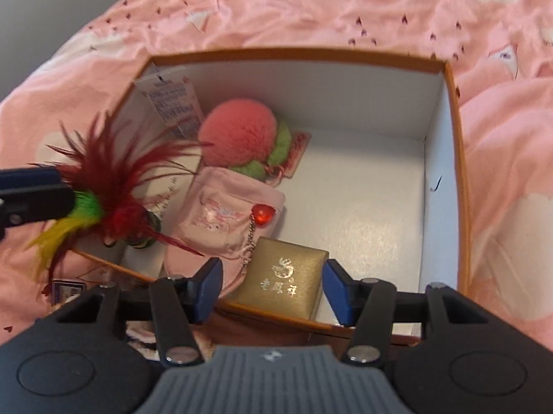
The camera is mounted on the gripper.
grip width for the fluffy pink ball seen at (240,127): 7.9 centimeters
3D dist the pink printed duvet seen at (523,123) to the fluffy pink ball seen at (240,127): 30.3 centimeters
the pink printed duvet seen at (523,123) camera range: 24.7 centimeters
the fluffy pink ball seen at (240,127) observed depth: 28.9 centimeters
